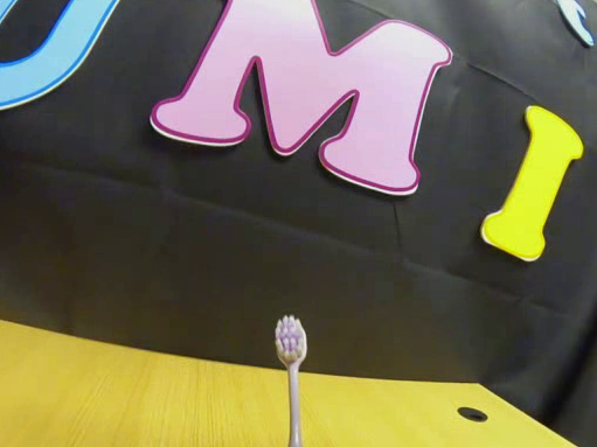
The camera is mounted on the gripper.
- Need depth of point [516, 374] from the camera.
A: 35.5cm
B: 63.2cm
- B
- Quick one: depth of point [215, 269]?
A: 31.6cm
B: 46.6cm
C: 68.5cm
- B
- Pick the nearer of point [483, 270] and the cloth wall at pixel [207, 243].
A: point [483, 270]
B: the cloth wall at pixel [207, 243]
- B
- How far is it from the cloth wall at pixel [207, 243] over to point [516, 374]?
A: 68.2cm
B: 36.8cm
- A
